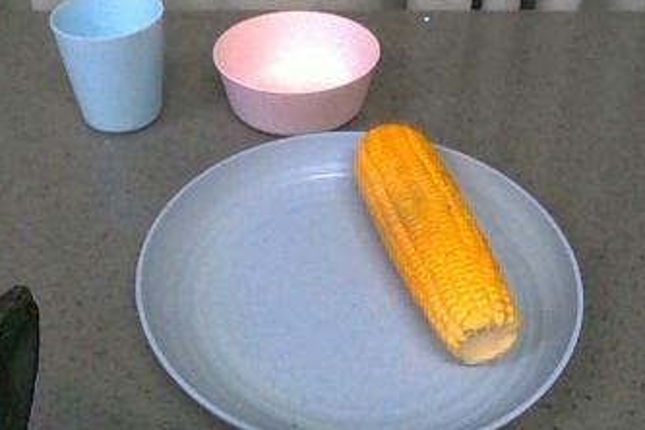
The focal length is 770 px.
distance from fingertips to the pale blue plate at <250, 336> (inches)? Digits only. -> 11.9
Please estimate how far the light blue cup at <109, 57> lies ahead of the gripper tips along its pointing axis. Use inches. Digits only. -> 15.2
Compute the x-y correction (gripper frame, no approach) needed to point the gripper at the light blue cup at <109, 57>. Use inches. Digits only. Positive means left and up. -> [5.1, -5.6]
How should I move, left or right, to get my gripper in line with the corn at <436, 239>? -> right
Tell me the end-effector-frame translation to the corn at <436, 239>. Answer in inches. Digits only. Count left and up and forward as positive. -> [-2.5, -6.6, 9.0]
